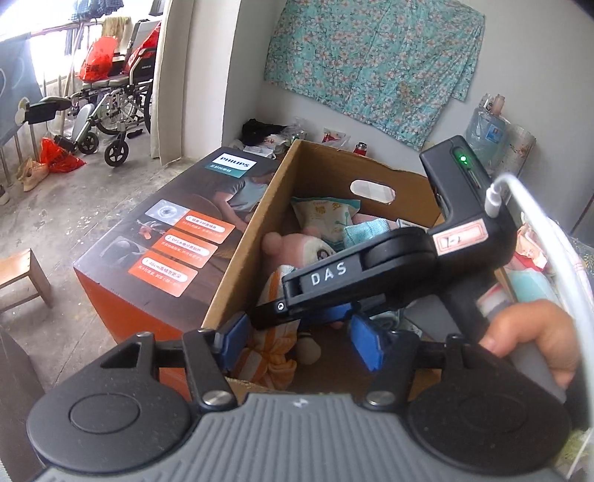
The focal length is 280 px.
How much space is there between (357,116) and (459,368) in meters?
1.945

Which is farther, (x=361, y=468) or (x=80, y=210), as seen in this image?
(x=80, y=210)

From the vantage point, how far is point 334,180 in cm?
45.1

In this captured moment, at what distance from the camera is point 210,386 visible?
6.4cm

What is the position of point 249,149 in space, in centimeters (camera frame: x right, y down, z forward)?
(-31.4, -64.8, 164.7)

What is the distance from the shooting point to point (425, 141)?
173.0cm

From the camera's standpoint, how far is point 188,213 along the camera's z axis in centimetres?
49.8

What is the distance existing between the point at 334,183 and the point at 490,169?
173.7 cm

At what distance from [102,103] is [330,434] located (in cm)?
173.5

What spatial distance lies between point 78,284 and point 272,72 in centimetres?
160.9

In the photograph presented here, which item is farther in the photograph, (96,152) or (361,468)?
(96,152)

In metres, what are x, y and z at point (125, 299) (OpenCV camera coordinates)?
(-0.247, 0.067, 0.336)

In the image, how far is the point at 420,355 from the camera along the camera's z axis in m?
0.084

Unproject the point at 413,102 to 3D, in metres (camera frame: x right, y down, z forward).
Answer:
(0.785, -1.029, 1.593)

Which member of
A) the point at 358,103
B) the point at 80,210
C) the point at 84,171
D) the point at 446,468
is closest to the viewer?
the point at 446,468

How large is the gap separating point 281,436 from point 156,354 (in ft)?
0.182

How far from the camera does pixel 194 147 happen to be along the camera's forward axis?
4.706ft

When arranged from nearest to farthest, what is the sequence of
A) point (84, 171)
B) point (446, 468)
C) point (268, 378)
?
point (446, 468) → point (268, 378) → point (84, 171)

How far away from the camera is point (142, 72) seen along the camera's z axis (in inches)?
46.24

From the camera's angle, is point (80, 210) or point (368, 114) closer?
point (80, 210)

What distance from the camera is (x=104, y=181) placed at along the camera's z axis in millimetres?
1238

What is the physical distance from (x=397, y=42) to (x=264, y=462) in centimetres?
203.9

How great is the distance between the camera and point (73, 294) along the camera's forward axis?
0.743 m
